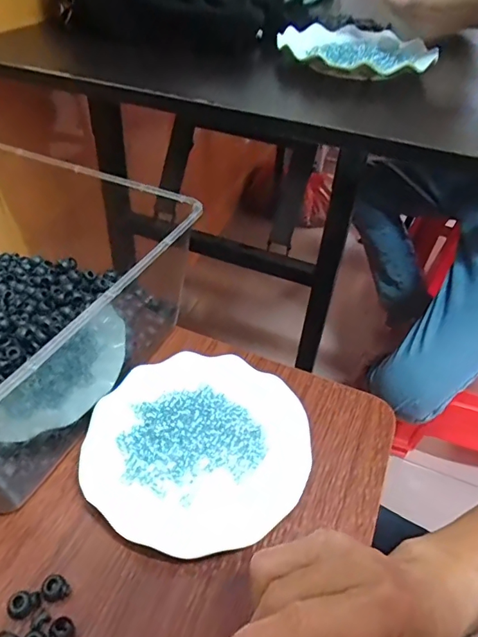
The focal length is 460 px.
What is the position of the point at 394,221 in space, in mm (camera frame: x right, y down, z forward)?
(351, -219, 1031)

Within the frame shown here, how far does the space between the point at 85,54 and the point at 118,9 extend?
8.0cm

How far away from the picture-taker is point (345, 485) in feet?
1.290

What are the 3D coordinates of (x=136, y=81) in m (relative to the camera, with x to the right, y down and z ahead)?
(-0.142, -0.328, 0.633)

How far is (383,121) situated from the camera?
0.609 metres

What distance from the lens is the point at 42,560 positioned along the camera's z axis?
1.120 ft

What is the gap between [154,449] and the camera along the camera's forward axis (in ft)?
1.280

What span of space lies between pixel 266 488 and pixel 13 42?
619 millimetres

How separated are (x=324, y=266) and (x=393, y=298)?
393mm

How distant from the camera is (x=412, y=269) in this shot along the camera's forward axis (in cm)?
97.3

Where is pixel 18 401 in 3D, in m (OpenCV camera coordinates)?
(-0.188, 0.070, 0.389)

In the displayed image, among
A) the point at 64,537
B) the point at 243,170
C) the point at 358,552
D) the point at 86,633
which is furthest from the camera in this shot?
the point at 243,170

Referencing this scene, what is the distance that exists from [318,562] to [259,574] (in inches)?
1.31

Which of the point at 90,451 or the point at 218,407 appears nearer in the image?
the point at 90,451

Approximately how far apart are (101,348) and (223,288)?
3.303 ft

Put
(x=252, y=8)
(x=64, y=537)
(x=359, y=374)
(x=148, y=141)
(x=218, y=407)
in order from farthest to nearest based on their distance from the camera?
(x=359, y=374), (x=148, y=141), (x=252, y=8), (x=218, y=407), (x=64, y=537)

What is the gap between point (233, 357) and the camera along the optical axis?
0.447 m

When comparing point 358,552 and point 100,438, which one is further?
point 100,438

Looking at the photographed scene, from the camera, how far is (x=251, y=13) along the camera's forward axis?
56.1cm

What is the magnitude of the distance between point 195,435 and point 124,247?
0.448 m

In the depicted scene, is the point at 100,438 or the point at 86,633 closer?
the point at 86,633

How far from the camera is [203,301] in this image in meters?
1.491

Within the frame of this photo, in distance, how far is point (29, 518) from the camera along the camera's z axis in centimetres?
36.2
